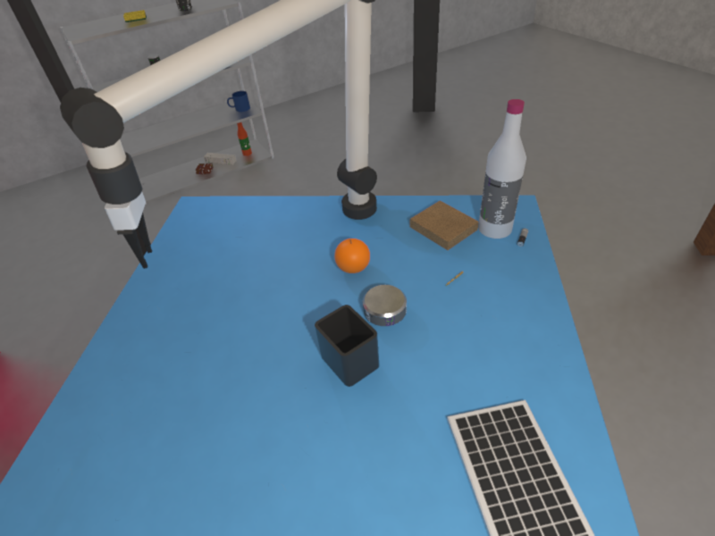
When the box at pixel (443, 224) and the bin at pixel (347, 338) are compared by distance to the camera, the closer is the bin.
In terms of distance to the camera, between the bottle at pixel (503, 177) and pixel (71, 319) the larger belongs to pixel (71, 319).
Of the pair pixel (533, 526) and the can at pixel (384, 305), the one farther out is the can at pixel (384, 305).
